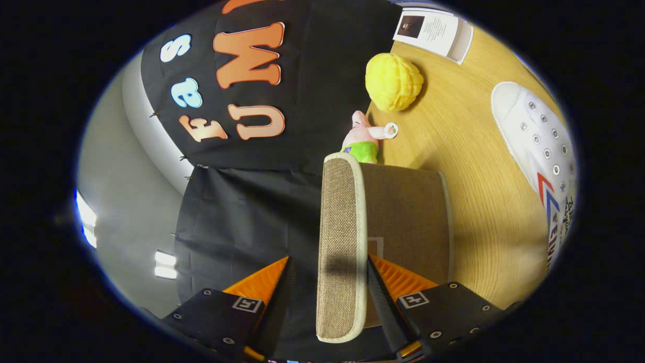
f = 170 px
From the camera's point of view, is pixel 263,113 or pixel 400,228 farther away?
=> pixel 263,113
Tell me the distance between the camera and pixel 424,186. Answer in meters. Digits only.
=> 0.224
So how far is pixel 293,166 from pixel 263,113? Answer in meters. Digits only.
=> 0.508
Give me the range from the camera to pixel 318,191. Answer in meters. Digits only.
=> 1.128
Guess how far pixel 411,260 is from the lens. Answer in meters. Digits only.
=> 0.170
